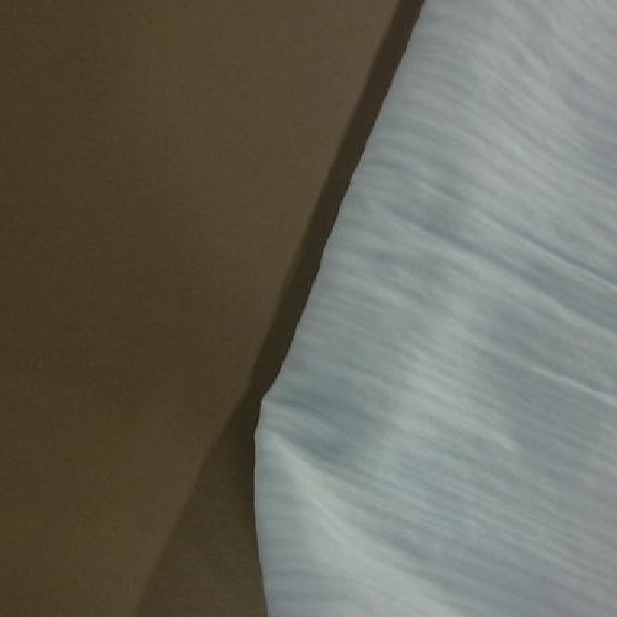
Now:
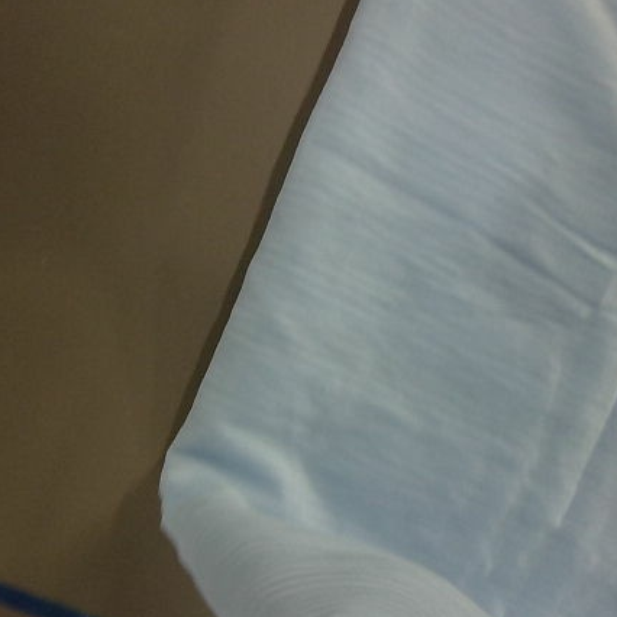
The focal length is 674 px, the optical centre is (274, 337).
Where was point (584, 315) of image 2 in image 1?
out of view
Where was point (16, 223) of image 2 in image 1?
out of view
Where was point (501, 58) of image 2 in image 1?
out of view
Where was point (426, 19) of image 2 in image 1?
out of view
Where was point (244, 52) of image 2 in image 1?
out of view
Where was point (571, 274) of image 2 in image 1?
out of view
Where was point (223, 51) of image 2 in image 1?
out of view
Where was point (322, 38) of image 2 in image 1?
out of view
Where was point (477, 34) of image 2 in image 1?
out of view
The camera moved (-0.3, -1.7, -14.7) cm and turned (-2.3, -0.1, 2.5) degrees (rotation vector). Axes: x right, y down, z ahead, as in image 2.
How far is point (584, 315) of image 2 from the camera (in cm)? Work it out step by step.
In image 1: out of view, so can't triangulate
Depth ~ 34.6 cm
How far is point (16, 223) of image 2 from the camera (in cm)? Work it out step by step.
In image 1: out of view, so can't triangulate
Depth ~ 31.4 cm
